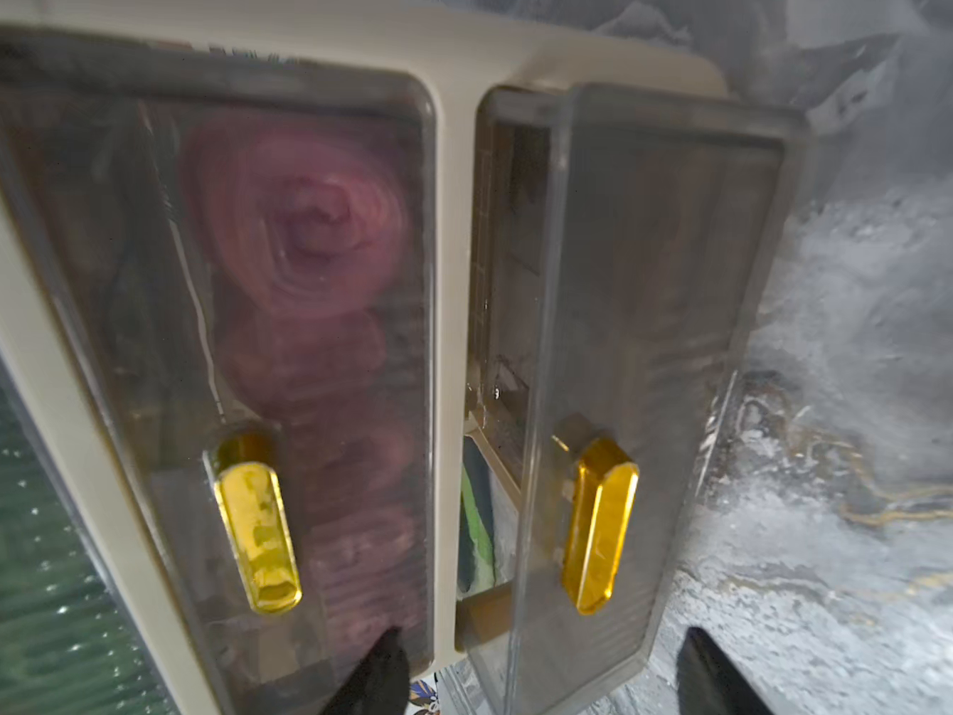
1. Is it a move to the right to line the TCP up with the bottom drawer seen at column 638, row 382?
Yep
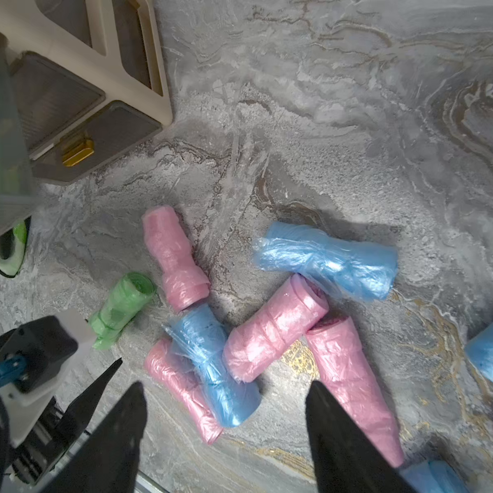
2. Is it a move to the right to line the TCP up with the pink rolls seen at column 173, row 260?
Nope
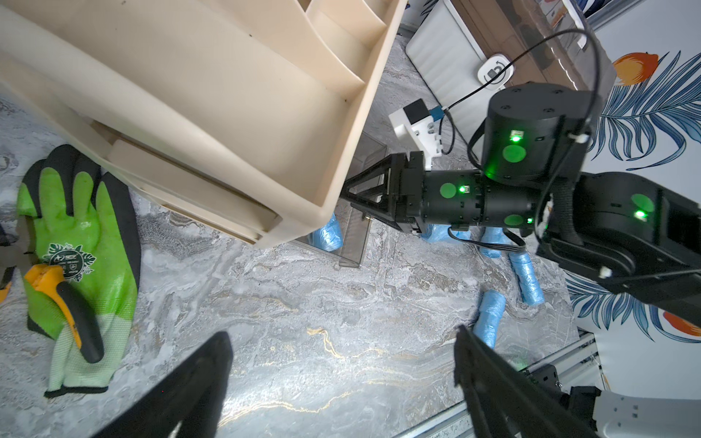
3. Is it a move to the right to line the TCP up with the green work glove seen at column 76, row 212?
Nope
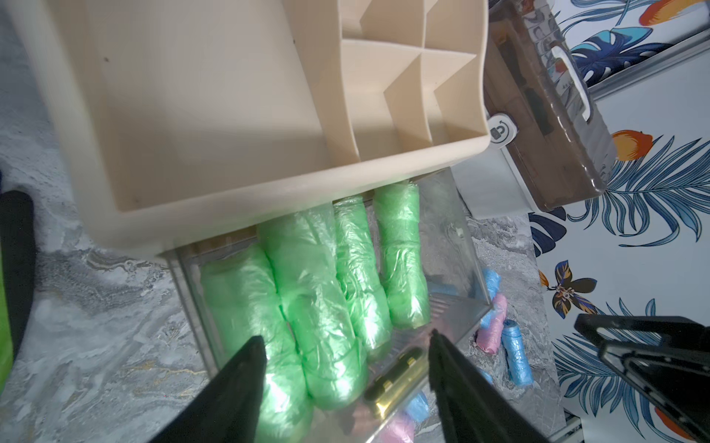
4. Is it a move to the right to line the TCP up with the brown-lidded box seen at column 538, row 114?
Yep
